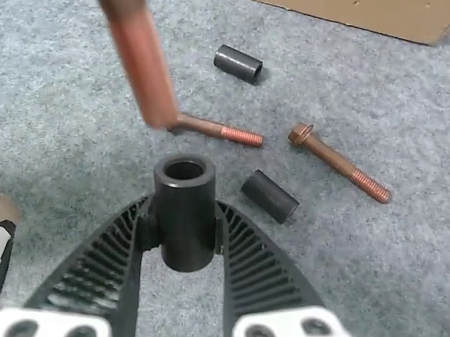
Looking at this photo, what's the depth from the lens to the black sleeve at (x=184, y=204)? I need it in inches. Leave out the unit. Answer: 4.3
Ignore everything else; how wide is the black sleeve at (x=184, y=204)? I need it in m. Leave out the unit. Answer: 0.022
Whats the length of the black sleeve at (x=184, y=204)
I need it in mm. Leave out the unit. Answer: 41
